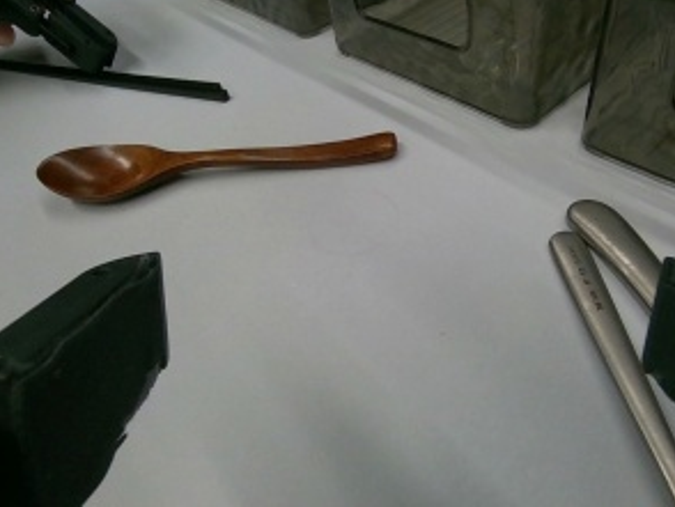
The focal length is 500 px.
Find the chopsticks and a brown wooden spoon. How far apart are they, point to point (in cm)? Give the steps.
Chopsticks: at (120, 79), depth: about 34.3 cm
Brown wooden spoon: at (189, 166), depth: about 24.9 cm
Difference across the image: about 10.7 cm
Depth difference = 34.3 - 24.9 = 9.4 cm
Distance = sqrt(difference across the image^2 + depth difference^2) = sqrt(10.7^2 + 9.4^2) = 14.2 cm
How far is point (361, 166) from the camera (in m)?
0.241
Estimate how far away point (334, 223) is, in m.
0.218
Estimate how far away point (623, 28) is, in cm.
18.0
